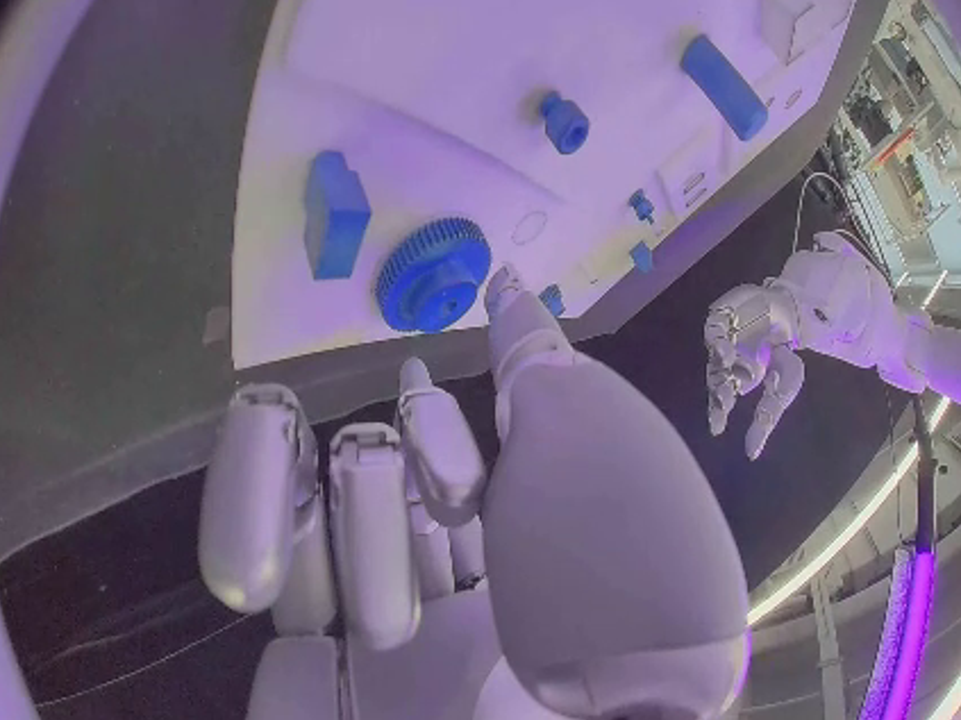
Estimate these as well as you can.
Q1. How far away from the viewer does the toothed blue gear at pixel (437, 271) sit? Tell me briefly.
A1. Approximately 5.1 inches.

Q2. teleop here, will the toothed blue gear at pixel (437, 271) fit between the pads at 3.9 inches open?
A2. yes

